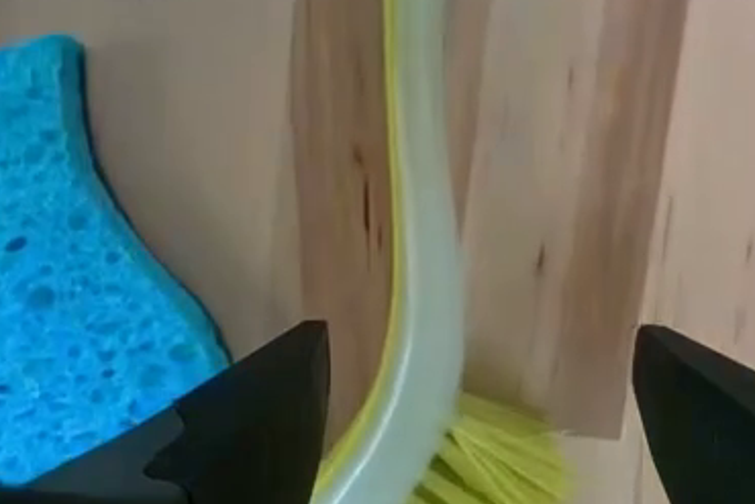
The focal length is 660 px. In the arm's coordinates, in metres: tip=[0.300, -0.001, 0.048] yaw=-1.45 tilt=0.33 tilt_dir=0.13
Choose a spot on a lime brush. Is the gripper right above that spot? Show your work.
Lime brush: pixel (415, 405)
Where the gripper would land: (479, 322)
Offset right in the image ≈ -0.015 m
Offset up in the image ≈ -0.014 m
Image right, in the arm's axes = (cos(yaw), sin(yaw)) = (cos(-1.45), sin(-1.45)) = (0.121, -0.993)
Image up, in the arm's axes = (-sin(yaw), cos(yaw)) = (0.993, 0.121)
Move = offset right · image right + offset up · image up = -0.015 · (0.121, -0.993) + (-0.014) · (0.993, 0.121) = (-0.016, 0.013) m
New position = tip + move = (0.300, -0.001) + (-0.016, 0.013) = (0.284, 0.012) m
Distance to move = √((-0.016)² + 0.013²) = 0.021 m
Lined up (within 0.02 m)? 0.021 ≥ 0.02, so no
